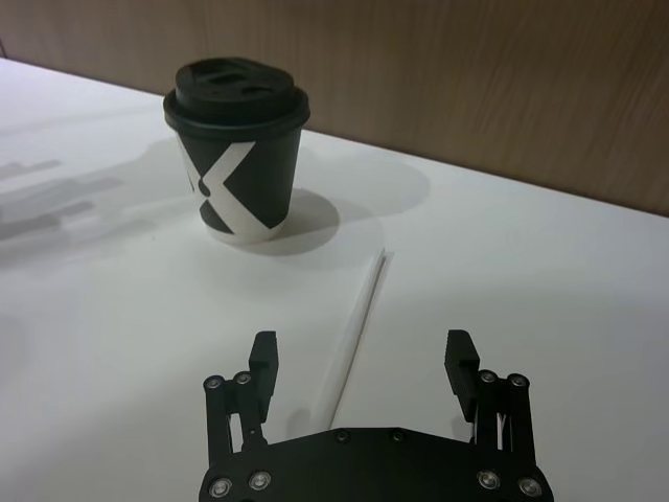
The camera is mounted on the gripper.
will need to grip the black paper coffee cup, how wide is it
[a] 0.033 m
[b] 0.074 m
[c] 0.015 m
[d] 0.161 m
b
